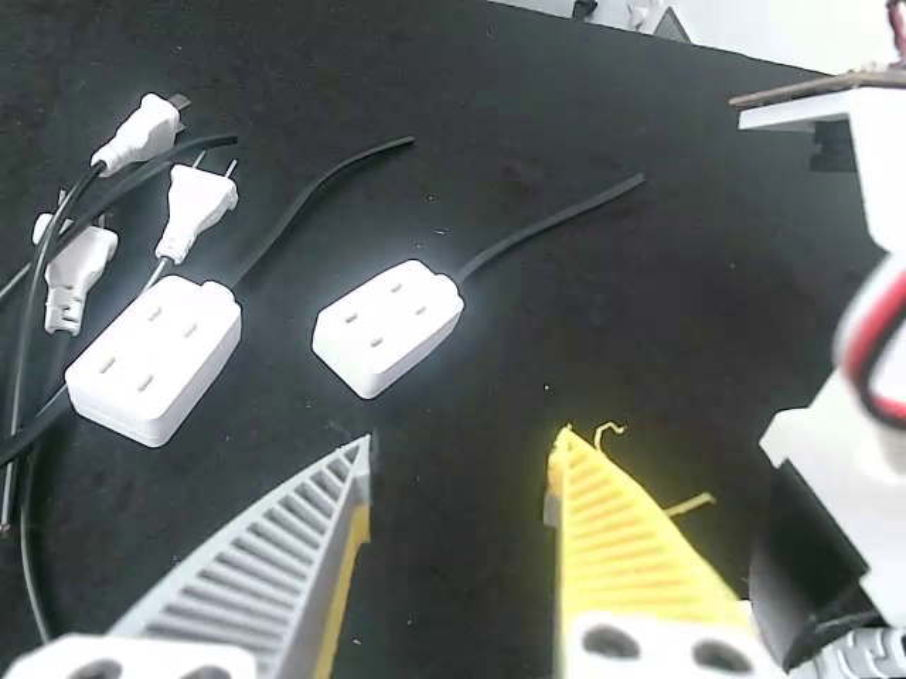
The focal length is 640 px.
To grasp the socket block, what opening width is needed? (in m) Number only.
0.033
In the real world, how long is the socket block? (in m) Number only.
0.055
Camera distance of the socket block? (in m) Number only.
0.186
